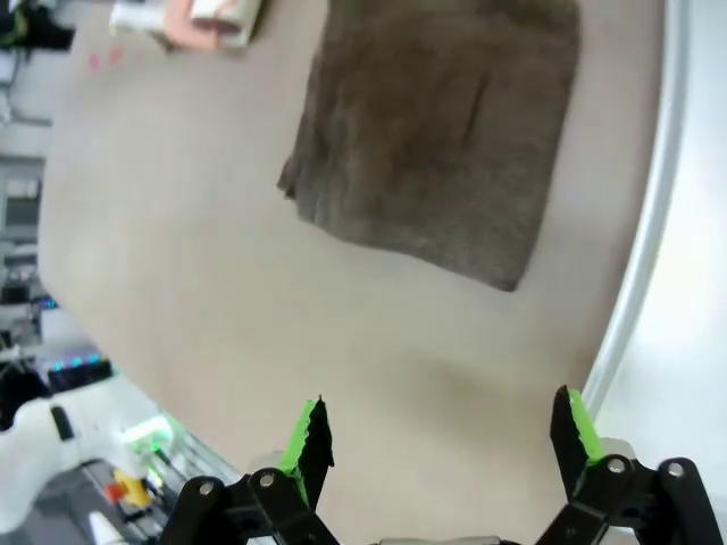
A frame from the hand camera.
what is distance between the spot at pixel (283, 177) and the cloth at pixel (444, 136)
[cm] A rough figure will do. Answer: 11
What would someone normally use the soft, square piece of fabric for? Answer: It is normally used for wiping or drying things.
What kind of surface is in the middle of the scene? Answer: A smooth, pale beige tabletop.
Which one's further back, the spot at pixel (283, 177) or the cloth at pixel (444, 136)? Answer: spot at pixel (283, 177)
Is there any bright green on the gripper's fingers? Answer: Yes, there is.
